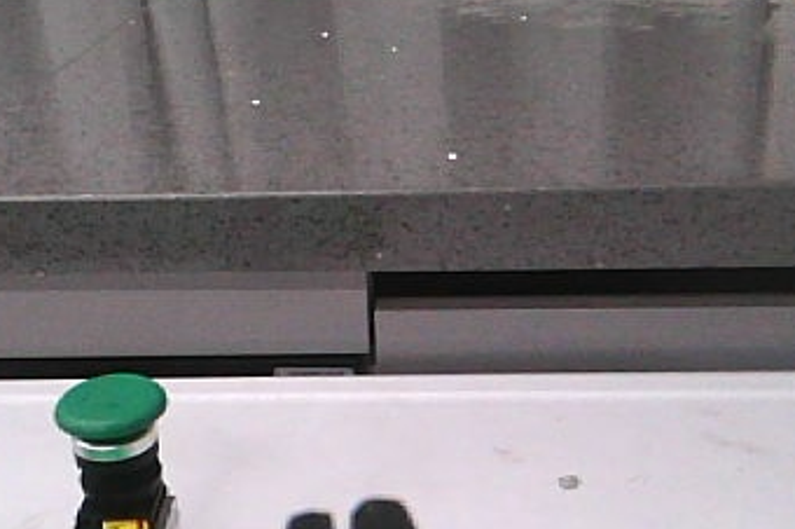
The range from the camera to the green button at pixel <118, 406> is 39.6 centimetres.
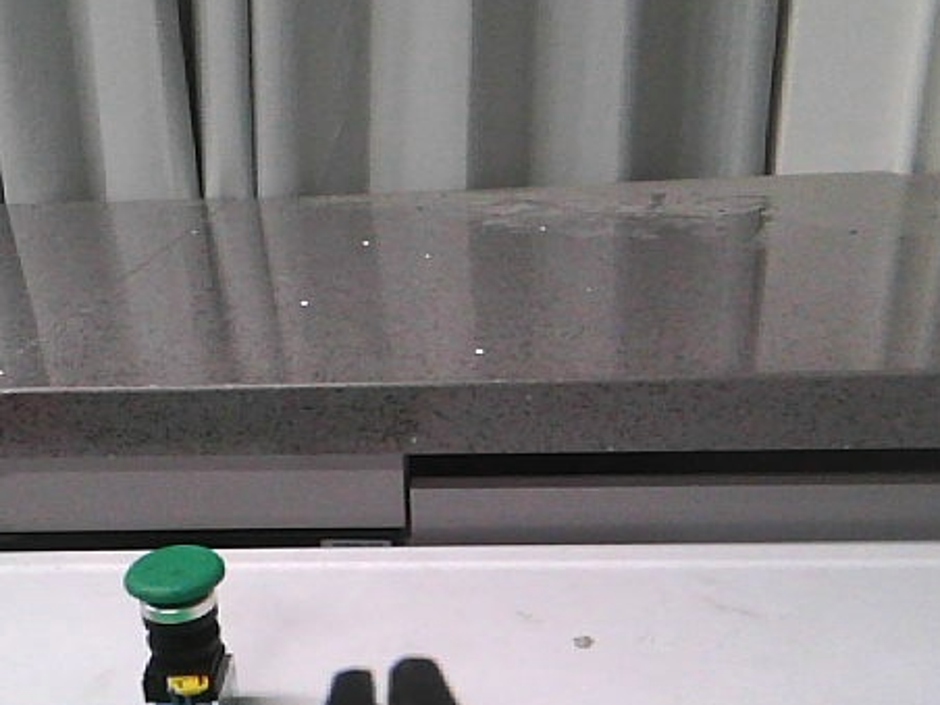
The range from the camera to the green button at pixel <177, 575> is 39.4 centimetres.
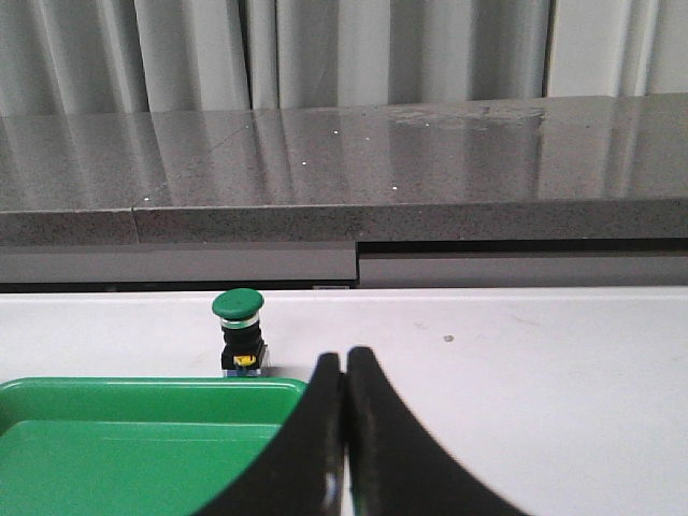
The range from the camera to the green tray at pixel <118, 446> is 37.1 centimetres.
